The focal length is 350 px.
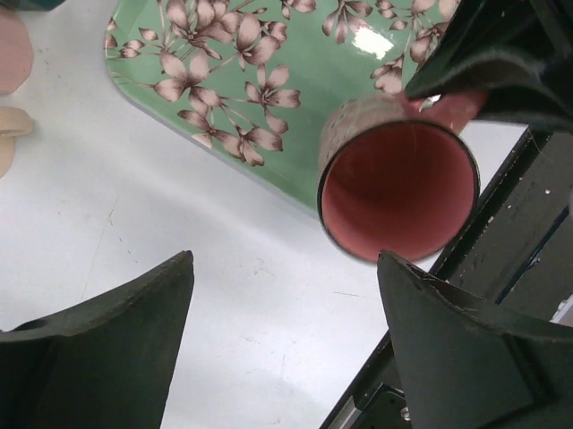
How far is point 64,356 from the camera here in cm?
6.4

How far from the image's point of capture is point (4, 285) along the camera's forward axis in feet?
1.201

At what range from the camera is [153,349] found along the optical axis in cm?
10.4

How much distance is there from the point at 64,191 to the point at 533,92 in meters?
0.381

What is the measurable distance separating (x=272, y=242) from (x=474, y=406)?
0.936 feet

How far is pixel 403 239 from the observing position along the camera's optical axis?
0.702 ft

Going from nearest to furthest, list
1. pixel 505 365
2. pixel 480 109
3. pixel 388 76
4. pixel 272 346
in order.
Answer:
pixel 505 365
pixel 480 109
pixel 388 76
pixel 272 346

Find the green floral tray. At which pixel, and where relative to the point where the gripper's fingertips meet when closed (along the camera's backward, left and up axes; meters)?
(269, 80), offset (-0.166, 0.017, 0.141)

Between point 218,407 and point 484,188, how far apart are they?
37.2 cm

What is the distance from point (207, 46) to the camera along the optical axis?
1.015ft

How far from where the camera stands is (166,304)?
115 millimetres

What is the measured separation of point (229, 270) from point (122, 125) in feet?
0.572

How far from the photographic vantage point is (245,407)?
0.398 metres

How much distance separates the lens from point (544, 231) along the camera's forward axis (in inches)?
13.58

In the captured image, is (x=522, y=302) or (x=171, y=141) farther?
(x=522, y=302)

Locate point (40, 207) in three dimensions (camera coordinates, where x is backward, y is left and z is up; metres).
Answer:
(-0.347, 0.249, 0.009)

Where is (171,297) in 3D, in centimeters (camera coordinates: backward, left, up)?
(-12.0, 4.1, -2.8)

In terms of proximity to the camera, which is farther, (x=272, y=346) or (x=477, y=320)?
(x=272, y=346)
